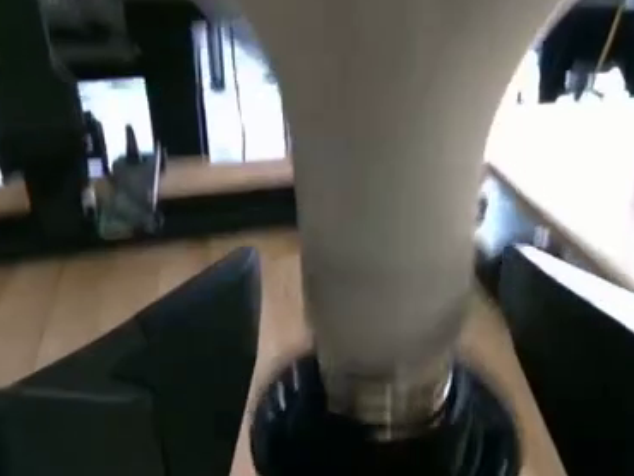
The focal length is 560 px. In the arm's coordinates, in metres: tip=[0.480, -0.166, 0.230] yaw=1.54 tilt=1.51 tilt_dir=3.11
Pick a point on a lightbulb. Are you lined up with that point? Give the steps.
Lightbulb: at (401, 69)
Where the gripper would land if lowered straight down: below the picture
Error right in the picture ≈ -0.001 m
Error up in the picture ≈ -0.009 m (measured parallel to the ground, though from here the point appears above the landing spot)
Picture right, in the arm's axes = (cos(yaw), sin(yaw)) = (cos(1.54), sin(1.54)) = (0.031, 1.000)
Picture up, in the arm's axes = (-sin(yaw), cos(yaw)) = (-1.000, 0.031)
Move = error right × picture right + error up × picture up = -0.001 × (0.031, 1.000) + (-0.009) × (-1.000, 0.031) = (0.009, -0.001) m
Goal = tip + move = (0.480, -0.166) + (0.009, -0.001) = (0.489, -0.167) m
Distance to move = √(0.009² + (-0.001)²) = 0.009 m
Lined up (within 0.02 m)? 0.009 < 0.02, so yes
